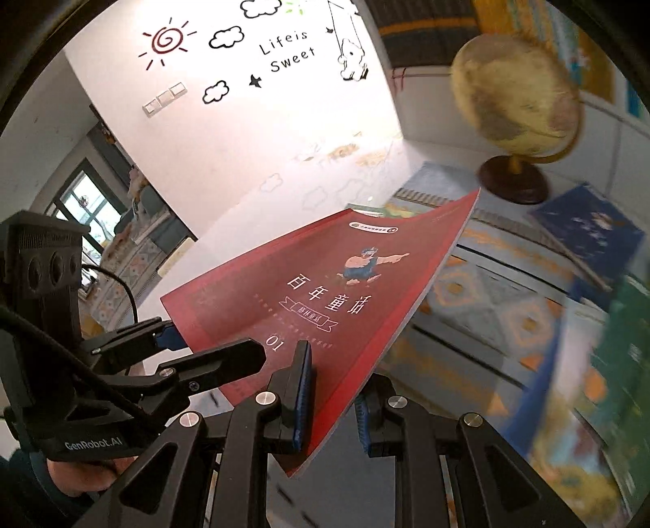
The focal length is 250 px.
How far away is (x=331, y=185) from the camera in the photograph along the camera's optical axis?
0.489 metres

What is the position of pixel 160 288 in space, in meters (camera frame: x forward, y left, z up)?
(0.524, 0.416, -0.001)

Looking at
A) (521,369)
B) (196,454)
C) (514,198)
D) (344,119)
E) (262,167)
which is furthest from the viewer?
(344,119)

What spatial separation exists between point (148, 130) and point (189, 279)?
106.6 centimetres

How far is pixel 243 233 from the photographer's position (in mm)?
502

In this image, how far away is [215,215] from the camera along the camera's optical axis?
1352 millimetres

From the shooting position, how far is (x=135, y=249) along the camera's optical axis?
115.4cm

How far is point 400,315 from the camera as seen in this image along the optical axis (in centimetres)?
10.4

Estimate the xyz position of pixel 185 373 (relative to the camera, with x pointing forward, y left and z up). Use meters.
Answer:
(0.094, 0.064, -0.038)

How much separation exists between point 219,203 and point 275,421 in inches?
59.35

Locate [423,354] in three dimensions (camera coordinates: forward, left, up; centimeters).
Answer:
(23.1, -9.4, -6.6)

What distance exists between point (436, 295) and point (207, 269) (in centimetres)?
43.1

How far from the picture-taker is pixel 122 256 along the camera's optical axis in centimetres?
151.4

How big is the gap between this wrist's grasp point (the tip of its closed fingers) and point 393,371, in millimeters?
130

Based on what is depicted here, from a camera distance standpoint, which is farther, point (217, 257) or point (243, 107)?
point (243, 107)

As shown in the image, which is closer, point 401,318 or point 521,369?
point 401,318

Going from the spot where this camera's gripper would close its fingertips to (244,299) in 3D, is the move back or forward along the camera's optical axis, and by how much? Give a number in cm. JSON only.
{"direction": "forward", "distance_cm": 3.4}

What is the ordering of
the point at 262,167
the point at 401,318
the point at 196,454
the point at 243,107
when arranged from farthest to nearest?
the point at 262,167 > the point at 243,107 > the point at 401,318 > the point at 196,454

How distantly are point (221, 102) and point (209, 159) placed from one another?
1.147 ft

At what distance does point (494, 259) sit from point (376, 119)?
218.8 centimetres

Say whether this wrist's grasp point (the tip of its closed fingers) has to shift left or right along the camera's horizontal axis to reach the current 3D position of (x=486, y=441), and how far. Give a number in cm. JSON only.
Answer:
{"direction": "right", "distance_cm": 4.4}

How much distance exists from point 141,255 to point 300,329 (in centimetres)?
154.8

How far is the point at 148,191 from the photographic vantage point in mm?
1250

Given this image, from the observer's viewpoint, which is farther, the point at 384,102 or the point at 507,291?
the point at 384,102

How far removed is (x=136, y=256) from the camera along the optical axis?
117.7cm

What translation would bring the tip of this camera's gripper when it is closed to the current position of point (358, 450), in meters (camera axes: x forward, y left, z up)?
(0.069, -0.027, -0.116)

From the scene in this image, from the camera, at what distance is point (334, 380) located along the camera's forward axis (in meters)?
0.096
